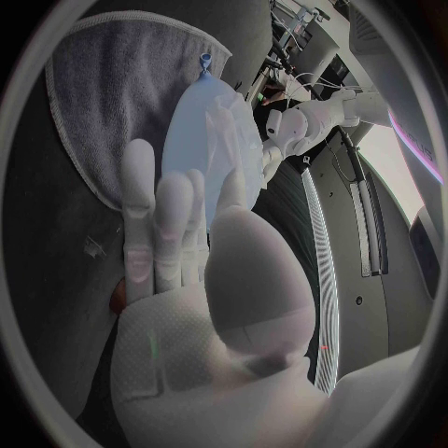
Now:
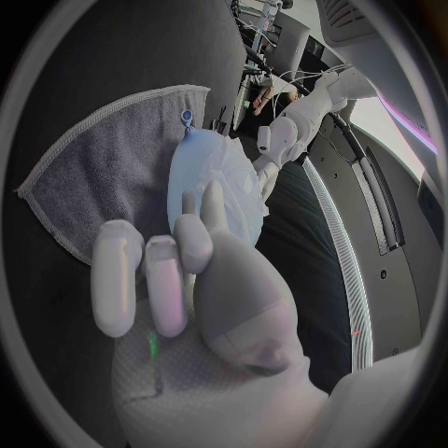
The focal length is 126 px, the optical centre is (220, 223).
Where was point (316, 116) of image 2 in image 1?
[328, 121]
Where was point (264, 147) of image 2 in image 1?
[272, 130]
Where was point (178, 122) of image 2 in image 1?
[196, 67]
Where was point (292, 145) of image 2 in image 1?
[300, 138]
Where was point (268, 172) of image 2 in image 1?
[272, 153]
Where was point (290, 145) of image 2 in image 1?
[298, 137]
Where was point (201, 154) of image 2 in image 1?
[213, 95]
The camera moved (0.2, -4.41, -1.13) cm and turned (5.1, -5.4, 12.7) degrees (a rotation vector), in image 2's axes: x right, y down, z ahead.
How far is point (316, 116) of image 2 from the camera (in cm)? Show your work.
Match in image 1: (328, 121)
Lens distortion: too large to triangulate
Depth ≈ 26.7 cm
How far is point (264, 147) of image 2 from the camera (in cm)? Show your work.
Match in image 1: (272, 130)
Lens distortion: too large to triangulate
Depth ≈ 30.7 cm
